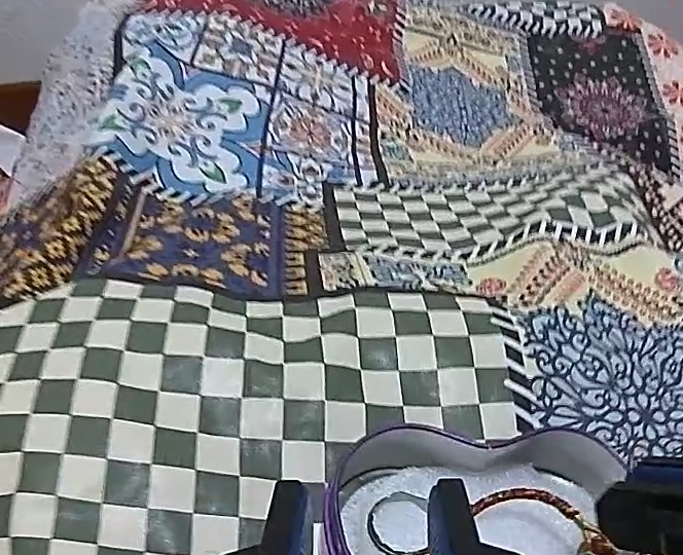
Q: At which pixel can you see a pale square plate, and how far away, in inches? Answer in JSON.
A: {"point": null, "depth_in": null}
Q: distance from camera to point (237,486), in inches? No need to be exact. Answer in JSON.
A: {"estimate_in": 8}
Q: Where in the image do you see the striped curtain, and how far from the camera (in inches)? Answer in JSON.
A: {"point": null, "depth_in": null}
